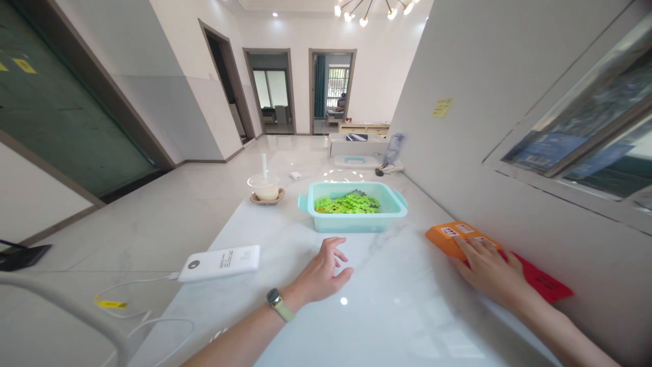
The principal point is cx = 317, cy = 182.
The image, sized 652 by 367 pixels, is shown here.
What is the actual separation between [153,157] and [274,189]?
3.05 meters

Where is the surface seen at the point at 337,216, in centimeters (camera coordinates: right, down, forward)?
(4.9, 11.0, 38.6)

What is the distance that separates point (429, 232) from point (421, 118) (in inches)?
25.58

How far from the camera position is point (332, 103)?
6.74 metres

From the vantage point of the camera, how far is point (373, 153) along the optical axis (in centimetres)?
102.9

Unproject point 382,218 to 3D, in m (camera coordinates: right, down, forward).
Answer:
(0.161, 0.115, 0.389)

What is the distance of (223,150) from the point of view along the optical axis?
2499 millimetres

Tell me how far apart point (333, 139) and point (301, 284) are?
3.536 ft

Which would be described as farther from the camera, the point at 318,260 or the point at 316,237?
the point at 316,237

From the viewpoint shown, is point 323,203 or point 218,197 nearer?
point 323,203

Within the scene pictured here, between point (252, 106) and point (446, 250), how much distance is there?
13.711ft

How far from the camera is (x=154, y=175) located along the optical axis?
2.73m

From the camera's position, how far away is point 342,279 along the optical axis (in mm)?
286

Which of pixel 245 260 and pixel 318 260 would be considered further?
pixel 245 260

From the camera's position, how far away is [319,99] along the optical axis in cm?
620.9

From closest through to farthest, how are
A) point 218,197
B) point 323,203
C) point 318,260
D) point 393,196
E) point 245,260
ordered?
point 318,260 < point 245,260 < point 393,196 < point 323,203 < point 218,197

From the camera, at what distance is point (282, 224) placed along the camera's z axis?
1.553ft

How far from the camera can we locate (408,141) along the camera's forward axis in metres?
0.77

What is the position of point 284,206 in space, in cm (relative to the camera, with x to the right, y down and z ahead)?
(-11.7, 11.1, 55.6)

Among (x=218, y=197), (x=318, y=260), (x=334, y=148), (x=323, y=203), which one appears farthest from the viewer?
(x=218, y=197)

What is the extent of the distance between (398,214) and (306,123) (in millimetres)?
4110

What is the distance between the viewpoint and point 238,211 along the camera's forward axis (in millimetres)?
534

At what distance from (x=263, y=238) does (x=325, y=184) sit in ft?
0.89
